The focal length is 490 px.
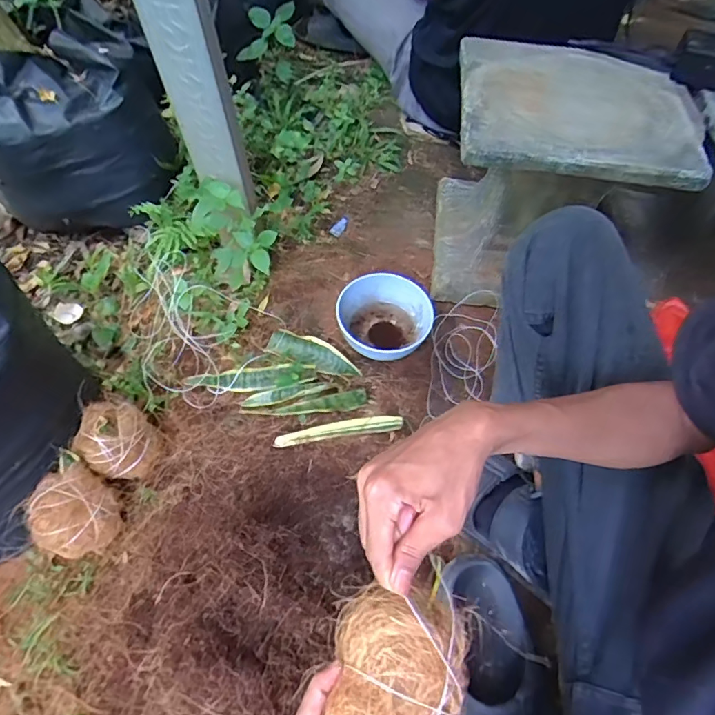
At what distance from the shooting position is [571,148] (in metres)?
0.638

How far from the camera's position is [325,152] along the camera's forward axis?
3.641ft

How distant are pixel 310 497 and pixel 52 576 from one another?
322 mm

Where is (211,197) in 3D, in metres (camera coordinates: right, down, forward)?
(-0.211, -0.233, 0.724)

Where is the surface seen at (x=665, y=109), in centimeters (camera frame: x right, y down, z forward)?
(46.5, -37.5, 71.4)

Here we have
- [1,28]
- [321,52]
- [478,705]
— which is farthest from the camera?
[321,52]

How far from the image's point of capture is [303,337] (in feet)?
2.656

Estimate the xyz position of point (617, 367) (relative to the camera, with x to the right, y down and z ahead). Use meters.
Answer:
(0.231, 0.009, 0.424)

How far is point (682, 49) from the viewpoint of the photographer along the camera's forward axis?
2.515ft

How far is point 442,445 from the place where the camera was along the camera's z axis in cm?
31.3

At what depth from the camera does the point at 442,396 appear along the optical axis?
0.770 meters

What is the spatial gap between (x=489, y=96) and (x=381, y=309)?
1.173ft

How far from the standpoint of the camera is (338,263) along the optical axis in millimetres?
913

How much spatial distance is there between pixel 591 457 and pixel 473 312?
0.502 metres

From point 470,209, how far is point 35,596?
90.4cm

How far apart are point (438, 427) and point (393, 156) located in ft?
3.015

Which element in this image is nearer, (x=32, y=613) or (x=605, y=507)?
(x=605, y=507)

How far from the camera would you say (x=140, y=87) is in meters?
0.853

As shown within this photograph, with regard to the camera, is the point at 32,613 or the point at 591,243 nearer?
the point at 591,243

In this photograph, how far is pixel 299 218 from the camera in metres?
0.994

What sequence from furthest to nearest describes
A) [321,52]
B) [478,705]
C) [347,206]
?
[321,52]
[347,206]
[478,705]

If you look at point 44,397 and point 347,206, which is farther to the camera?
point 347,206

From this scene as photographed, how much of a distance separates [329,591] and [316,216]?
0.673 m
